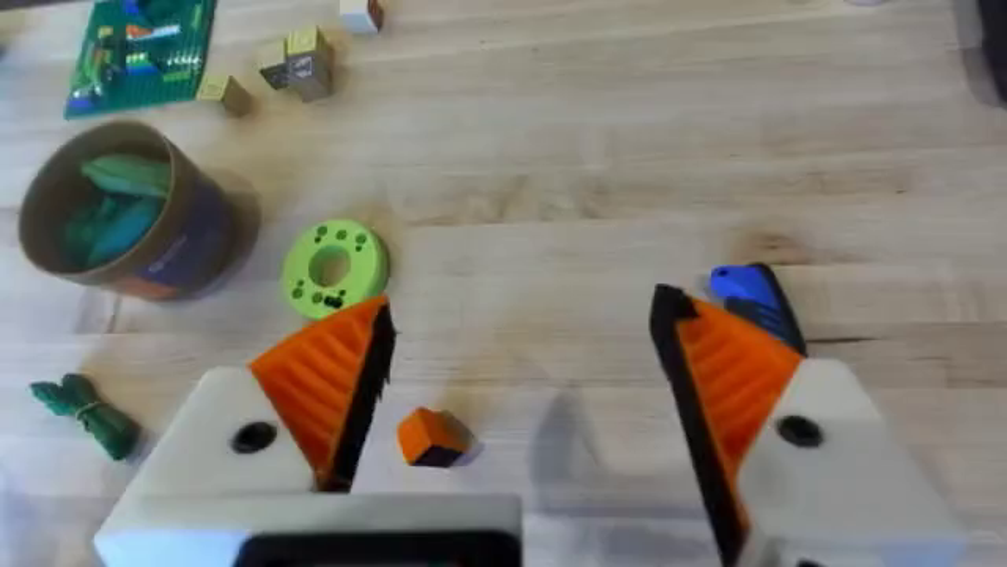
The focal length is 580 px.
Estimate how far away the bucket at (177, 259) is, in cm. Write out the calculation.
True span: about 13.4 cm
Edges: (108, 287), (157, 130)
Span in the image = sqrt((157 - 108)^2 + (287 - 130)^2) = 164 px
Depth = focal length * true span / span in the image = 580 * 13.4 / 164 = 47.4 cm
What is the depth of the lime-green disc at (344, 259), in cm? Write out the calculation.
True span: about 9.5 cm
Edges: (281, 286), (383, 244)
Span in the image = sqrt((383 - 281)^2 + (286 - 244)^2) = 110 px
Depth = focal length * true span / span in the image = 580 * 9.5 / 110 = 50.1 cm
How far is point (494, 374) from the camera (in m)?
0.457
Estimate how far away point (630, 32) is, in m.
0.551
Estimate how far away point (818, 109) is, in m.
0.489
